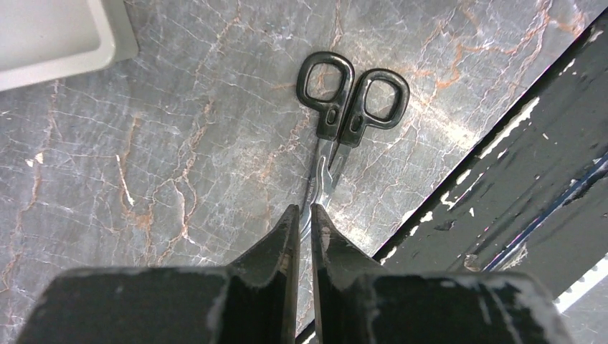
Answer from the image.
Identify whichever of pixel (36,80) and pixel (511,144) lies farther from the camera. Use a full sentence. Of pixel (36,80) and pixel (511,144), the one sitting further away is pixel (511,144).
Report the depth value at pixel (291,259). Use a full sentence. Looking through the camera, pixel (291,259) is about 8.5 cm away.
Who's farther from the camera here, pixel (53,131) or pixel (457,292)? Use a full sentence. Between pixel (53,131) and pixel (457,292), the object deeper in the scene is pixel (53,131).
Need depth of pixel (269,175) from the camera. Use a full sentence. The distance between the lens and pixel (269,175) is 19.4 cm.
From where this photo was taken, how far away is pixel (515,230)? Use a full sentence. Along the camera's viewing axis, pixel (515,230) is 20.3 cm out.
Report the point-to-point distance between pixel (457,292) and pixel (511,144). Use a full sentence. Measured in 3D, the distance from pixel (457,292) to pixel (511,144) is 19.3 cm.
